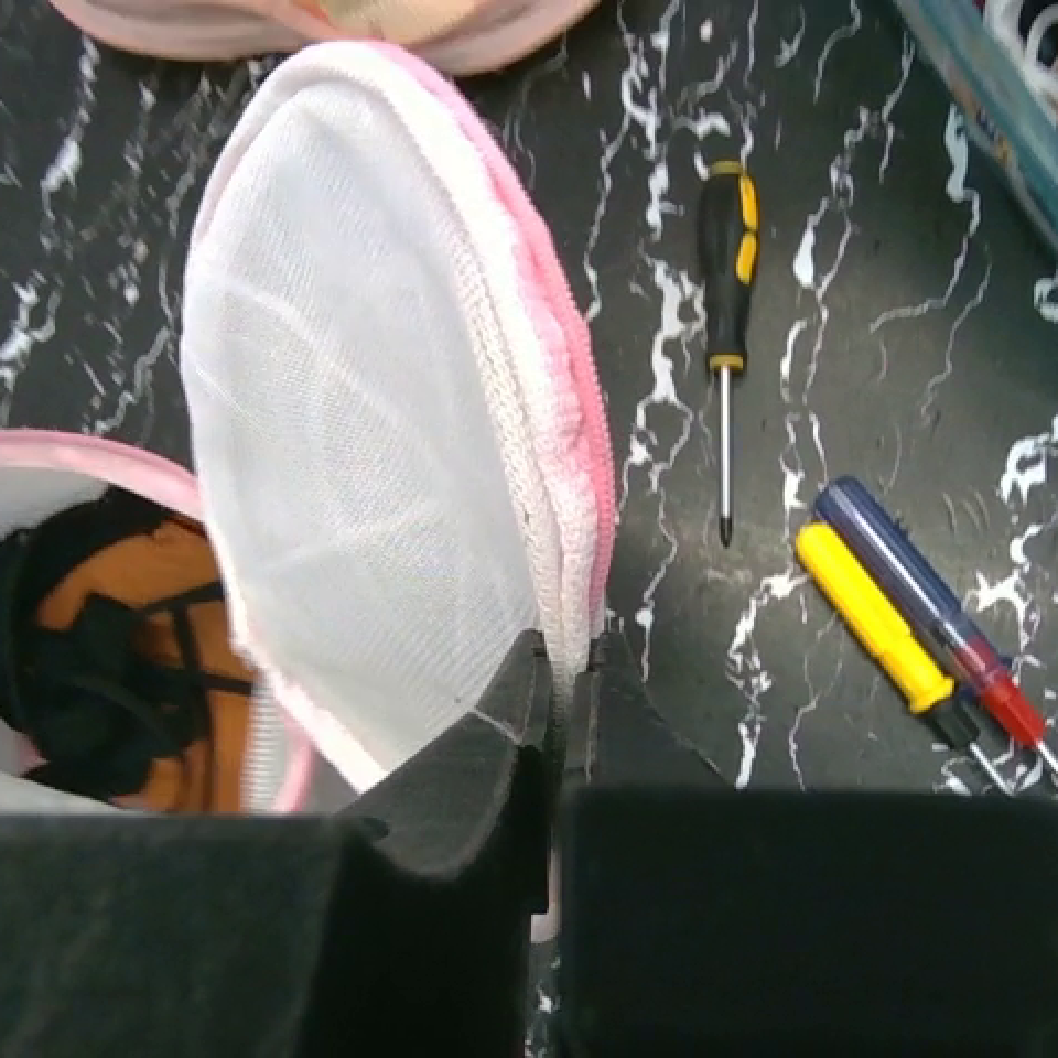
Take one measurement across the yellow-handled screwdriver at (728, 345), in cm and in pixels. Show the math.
Physical size ≈ 15.9 cm
Edges: (728, 162), (728, 545)
Size in the image = 545 - 162 = 383 px
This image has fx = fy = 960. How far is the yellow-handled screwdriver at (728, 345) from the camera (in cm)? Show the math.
Depth = focal length × physical size / size in the image = 960 × 15.9 / 383 = 39.9 cm
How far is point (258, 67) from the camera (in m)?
0.465
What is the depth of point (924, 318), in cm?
39.4
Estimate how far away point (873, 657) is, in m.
0.375
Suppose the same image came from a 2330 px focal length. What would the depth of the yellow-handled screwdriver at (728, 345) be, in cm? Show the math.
Depth = focal length × physical size / size in the image = 2330 × 15.9 / 383 = 96.7 cm
